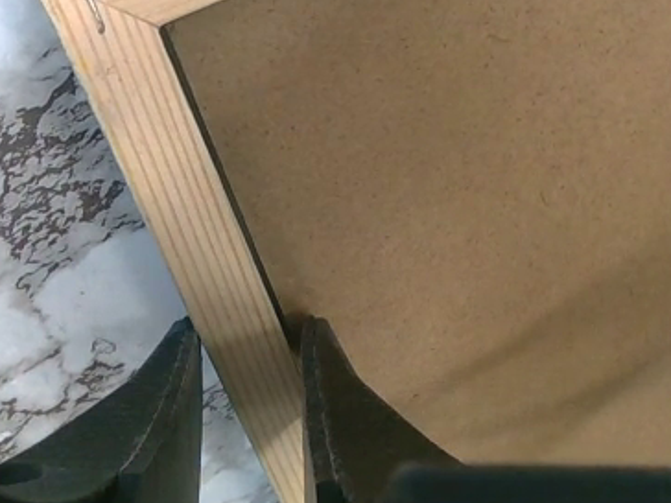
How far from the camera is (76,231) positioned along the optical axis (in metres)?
0.138

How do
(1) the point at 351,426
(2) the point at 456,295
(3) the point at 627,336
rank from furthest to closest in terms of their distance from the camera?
(3) the point at 627,336 > (2) the point at 456,295 > (1) the point at 351,426

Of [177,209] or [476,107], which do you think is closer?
[177,209]

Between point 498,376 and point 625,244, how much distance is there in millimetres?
43

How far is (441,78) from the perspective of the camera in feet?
0.467

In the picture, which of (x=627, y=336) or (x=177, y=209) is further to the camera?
(x=627, y=336)

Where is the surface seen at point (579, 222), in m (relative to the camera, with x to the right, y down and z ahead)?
(0.055, -0.007, 0.166)

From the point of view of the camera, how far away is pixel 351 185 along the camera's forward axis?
0.144 m

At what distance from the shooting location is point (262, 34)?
0.421 feet

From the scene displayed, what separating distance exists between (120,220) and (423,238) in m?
0.062

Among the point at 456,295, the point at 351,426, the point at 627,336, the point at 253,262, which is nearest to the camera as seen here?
the point at 351,426

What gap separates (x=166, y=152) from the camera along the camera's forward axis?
0.122 metres

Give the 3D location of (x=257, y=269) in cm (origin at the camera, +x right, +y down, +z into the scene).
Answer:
(-1.5, 0.3, 13.6)

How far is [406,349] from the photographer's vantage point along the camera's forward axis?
162 millimetres

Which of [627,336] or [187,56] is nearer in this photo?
[187,56]

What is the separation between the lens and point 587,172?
0.162 metres

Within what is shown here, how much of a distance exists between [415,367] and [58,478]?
0.347ft

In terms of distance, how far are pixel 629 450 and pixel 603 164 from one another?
0.083 meters

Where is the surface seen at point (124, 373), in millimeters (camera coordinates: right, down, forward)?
(-45, 26, 152)

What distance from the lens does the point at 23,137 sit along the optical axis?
0.421 ft

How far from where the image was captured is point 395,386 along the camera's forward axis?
0.542ft

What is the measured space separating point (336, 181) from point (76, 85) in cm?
5.2

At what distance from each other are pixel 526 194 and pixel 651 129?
0.107 ft
